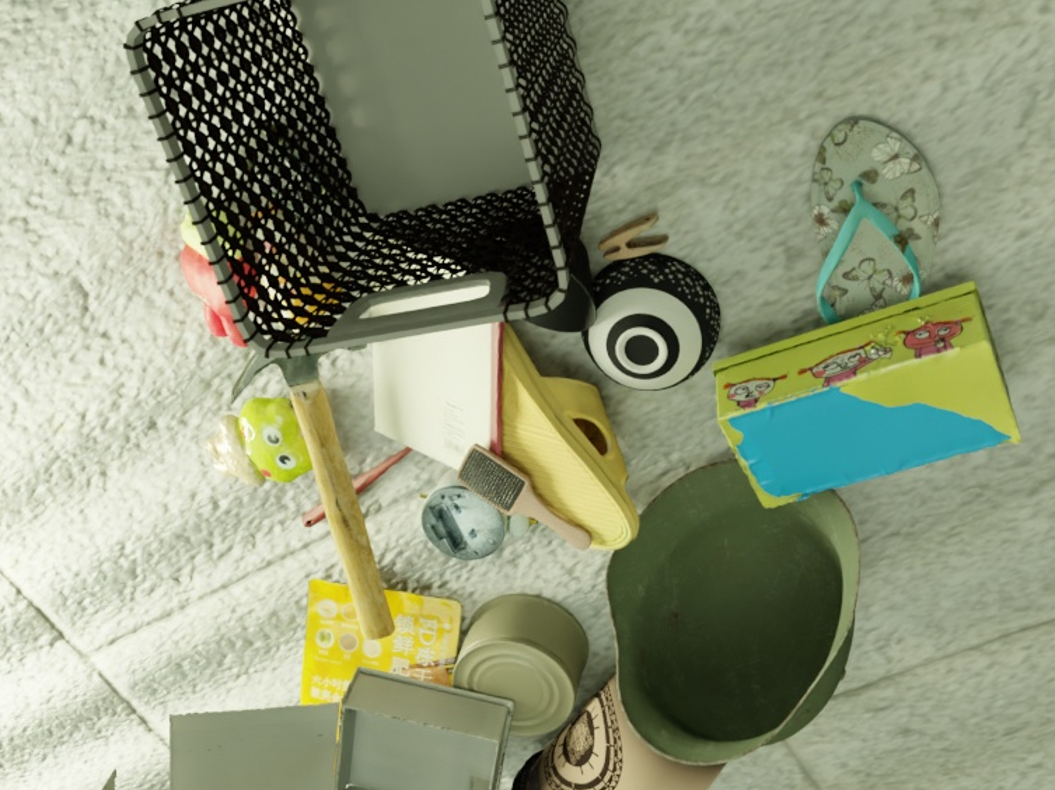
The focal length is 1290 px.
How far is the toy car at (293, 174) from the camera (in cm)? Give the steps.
Endpoints: (247, 171), (346, 171)
True size ≈ 8.4 cm
Size in pixels = 346 − 247 = 99 px
Distance = focal length × true size / size in pixels = 1290 × 8.4 / 99 = 109.5 cm
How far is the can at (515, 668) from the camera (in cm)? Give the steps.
Endpoints: (520, 593), (520, 737)
True size ≈ 14.5 cm
Size in pixels = 737 − 593 = 144 px
Distance = focal length × true size / size in pixels = 1290 × 14.5 / 144 = 129.9 cm
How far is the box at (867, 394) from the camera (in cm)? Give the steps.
Endpoints: (724, 435), (997, 355)
True size ≈ 23.0 cm
Size in pixels = √((997 − 724)² + (435 − 355)²) = 284 px
Distance = focal length × true size / size in pixels = 1290 × 23.0 / 284 = 104.5 cm
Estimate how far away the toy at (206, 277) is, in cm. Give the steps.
Endpoints: (183, 212), (241, 347)
True size ≈ 13.0 cm
Size in pixels = √((241 − 183)² + (347 − 212)²) = 147 px
Distance = focal length × true size / size in pixels = 1290 × 13.0 / 147 = 114.1 cm
